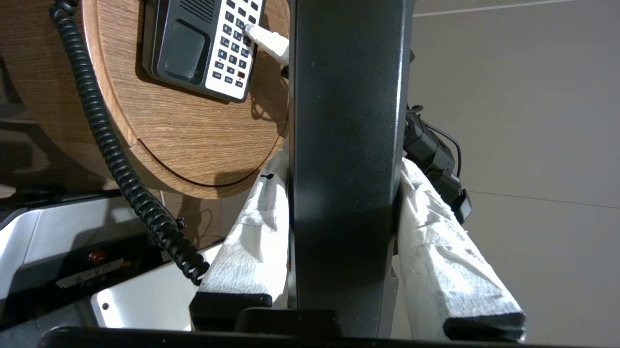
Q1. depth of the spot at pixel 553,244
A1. 31.1 in

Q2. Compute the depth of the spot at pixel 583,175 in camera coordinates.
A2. 29.9 in

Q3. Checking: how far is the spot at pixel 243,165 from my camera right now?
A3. 18.9 in

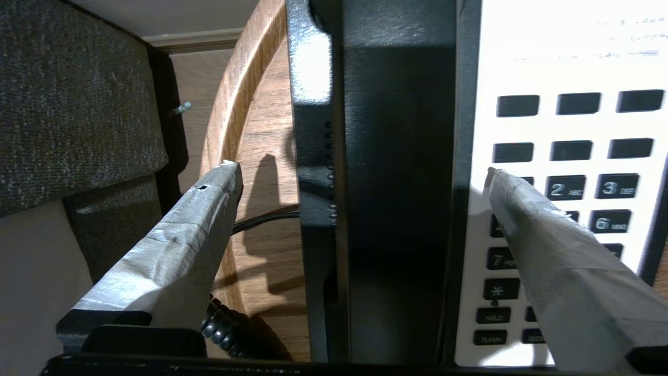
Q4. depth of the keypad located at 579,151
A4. 5.2 in

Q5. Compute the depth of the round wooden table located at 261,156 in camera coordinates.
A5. 7.1 in

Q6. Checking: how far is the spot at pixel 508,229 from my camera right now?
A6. 3.8 in

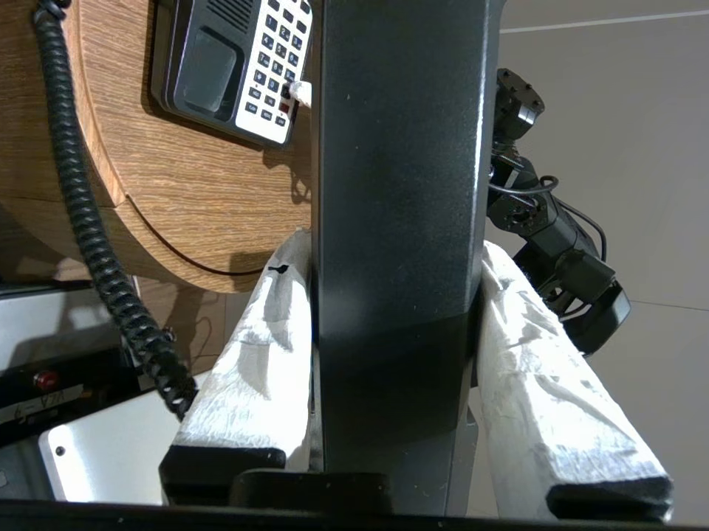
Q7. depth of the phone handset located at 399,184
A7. 4.5 in

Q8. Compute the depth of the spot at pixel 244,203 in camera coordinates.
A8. 17.4 in

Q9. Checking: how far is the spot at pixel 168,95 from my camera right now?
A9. 12.8 in

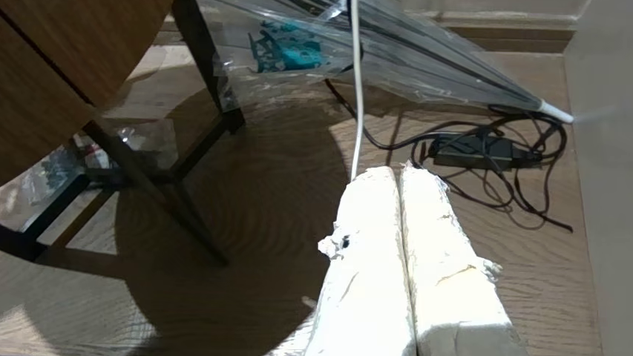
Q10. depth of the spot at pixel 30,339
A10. 20.4 in

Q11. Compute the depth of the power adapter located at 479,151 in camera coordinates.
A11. 22.5 in

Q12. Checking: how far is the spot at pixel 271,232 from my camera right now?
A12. 21.6 in

